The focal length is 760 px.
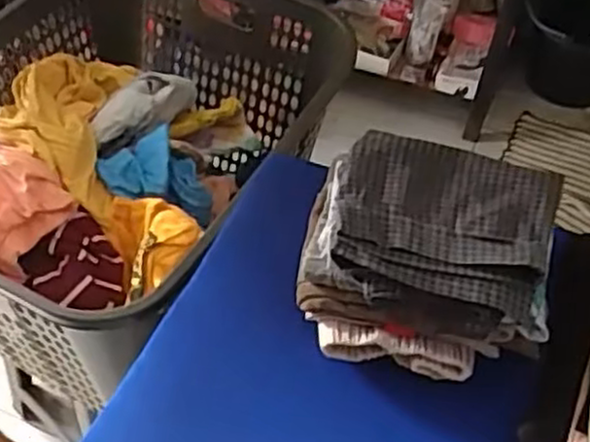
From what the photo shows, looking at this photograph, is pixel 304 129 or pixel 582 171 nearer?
pixel 304 129

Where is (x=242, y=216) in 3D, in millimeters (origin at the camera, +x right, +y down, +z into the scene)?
(-51, -5, 721)

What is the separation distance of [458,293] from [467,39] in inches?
60.44

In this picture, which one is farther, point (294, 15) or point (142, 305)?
point (294, 15)

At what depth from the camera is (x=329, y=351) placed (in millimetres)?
640

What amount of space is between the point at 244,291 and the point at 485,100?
1388 mm

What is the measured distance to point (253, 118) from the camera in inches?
44.66

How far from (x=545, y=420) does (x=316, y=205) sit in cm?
26.9

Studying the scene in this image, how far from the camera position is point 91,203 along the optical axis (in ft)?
2.98

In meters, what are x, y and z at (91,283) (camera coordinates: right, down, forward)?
(-0.231, 0.071, 0.847)

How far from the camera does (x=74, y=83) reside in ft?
3.37

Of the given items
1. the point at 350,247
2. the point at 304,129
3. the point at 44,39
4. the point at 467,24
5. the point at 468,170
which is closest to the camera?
the point at 350,247

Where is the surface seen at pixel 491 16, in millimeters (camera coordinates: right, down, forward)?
(523, -548, 2061)

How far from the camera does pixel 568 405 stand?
1.968ft

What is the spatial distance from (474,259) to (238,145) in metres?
0.60

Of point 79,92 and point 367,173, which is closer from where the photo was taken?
point 367,173

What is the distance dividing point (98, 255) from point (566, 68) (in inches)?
59.38

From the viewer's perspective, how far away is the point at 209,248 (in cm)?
70.8

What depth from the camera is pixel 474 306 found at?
1.850ft

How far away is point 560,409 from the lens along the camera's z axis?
1.964 feet

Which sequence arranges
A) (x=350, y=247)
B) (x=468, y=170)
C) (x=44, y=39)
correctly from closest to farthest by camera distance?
(x=350, y=247) < (x=468, y=170) < (x=44, y=39)

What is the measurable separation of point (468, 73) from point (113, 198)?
1.25 m

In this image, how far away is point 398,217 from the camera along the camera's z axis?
59.9 centimetres
